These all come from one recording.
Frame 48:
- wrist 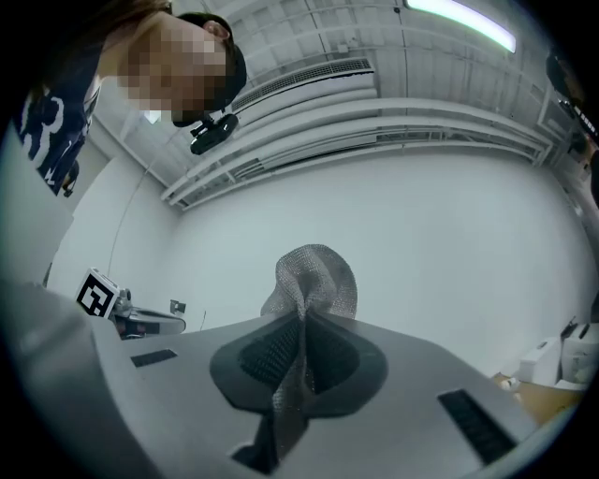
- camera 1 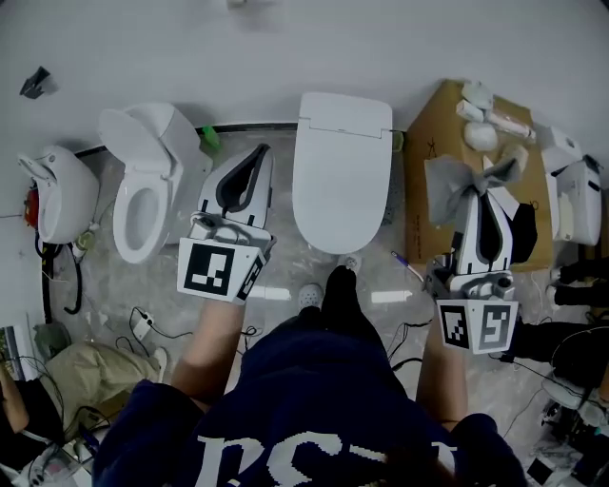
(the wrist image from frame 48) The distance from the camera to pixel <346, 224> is 1020 mm.
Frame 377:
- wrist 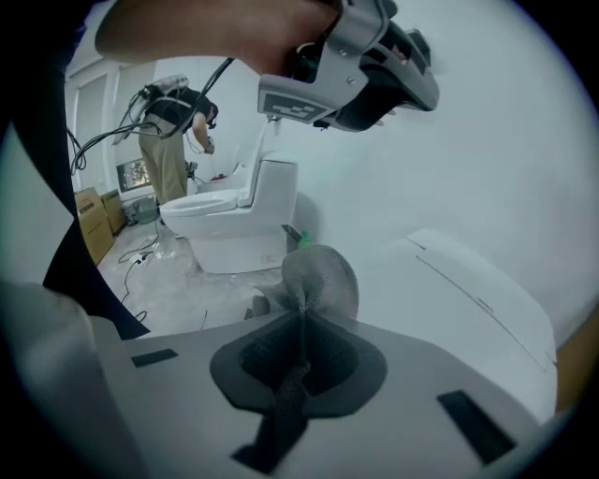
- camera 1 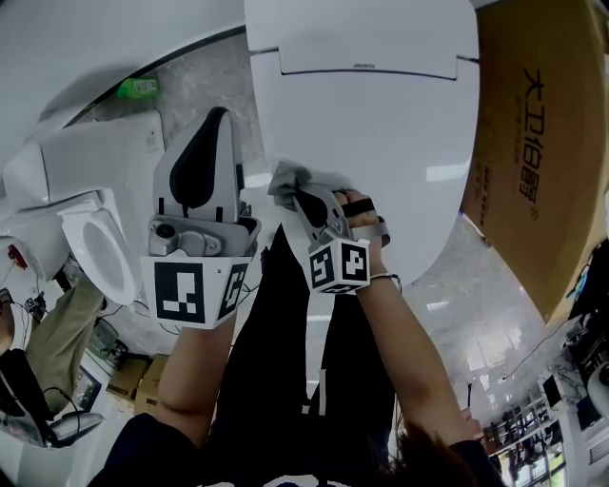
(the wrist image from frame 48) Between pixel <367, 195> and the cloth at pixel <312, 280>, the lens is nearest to the cloth at pixel <312, 280>.
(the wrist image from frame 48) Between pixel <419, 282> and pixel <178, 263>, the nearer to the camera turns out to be pixel <419, 282>.
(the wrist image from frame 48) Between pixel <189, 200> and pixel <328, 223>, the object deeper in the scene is pixel <189, 200>.
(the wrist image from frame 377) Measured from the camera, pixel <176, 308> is 572 mm away.
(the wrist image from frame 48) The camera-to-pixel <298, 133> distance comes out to 1213 mm.
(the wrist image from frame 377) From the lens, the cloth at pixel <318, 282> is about 120 mm away.
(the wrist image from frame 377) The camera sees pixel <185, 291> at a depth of 674 mm.
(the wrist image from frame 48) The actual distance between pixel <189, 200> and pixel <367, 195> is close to 3113 mm.
